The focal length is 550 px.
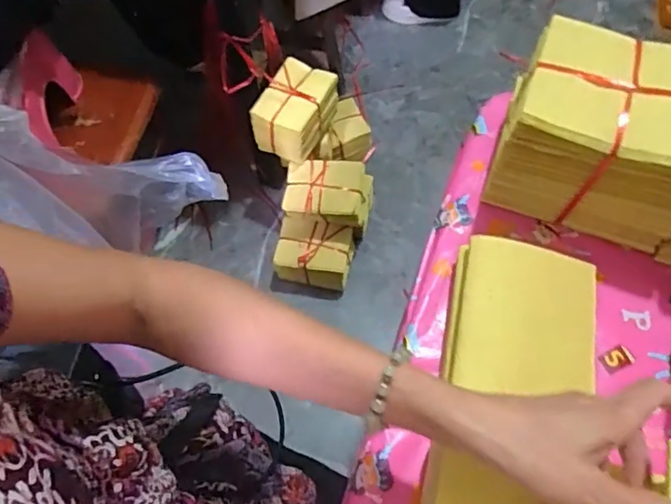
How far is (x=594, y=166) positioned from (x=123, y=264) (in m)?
0.357

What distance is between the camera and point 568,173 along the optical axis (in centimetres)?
45.5

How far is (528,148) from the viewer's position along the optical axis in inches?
17.55

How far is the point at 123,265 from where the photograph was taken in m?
0.331

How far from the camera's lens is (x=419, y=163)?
4.733ft

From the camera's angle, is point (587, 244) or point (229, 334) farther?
point (587, 244)

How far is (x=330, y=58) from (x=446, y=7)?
424 mm

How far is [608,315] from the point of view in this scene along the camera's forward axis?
1.602 ft

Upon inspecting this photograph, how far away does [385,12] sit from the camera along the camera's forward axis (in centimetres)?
164.7

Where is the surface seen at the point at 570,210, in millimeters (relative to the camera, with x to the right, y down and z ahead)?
(214, -38, 501)

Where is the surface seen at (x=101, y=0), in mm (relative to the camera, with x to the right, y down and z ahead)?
(-522, -561, 1228)

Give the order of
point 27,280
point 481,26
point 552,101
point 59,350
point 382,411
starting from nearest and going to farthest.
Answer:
point 27,280
point 382,411
point 552,101
point 59,350
point 481,26

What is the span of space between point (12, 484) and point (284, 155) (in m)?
0.972

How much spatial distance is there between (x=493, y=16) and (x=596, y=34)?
1.307 meters

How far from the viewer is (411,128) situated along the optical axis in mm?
1491

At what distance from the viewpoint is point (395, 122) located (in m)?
1.521

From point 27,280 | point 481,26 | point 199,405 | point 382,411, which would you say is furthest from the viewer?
point 481,26

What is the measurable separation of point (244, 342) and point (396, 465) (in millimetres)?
177

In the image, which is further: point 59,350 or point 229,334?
point 59,350

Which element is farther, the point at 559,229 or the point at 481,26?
the point at 481,26

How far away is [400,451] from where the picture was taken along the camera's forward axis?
43.8 cm

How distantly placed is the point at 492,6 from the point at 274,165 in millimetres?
844

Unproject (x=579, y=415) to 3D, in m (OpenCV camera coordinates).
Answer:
(0.136, 0.091, 0.307)
